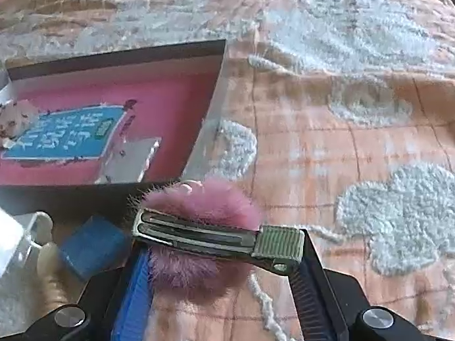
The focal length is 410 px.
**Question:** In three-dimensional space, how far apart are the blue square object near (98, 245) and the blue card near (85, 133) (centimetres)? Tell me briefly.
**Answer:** Looks like 15.5 centimeters.

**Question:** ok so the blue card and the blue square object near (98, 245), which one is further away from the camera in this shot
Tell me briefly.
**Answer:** Farther: the blue card

